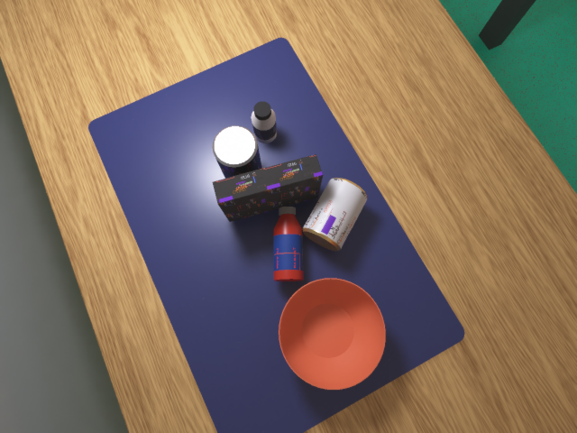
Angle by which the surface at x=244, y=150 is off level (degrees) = 0
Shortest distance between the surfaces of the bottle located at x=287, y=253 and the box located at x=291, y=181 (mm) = 8
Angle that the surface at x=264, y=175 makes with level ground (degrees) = 0
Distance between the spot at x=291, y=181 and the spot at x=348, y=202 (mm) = 107
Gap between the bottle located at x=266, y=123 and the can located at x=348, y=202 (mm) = 141
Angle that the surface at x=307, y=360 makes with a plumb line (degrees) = 46
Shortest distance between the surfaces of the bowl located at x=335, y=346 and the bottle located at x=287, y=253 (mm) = 16
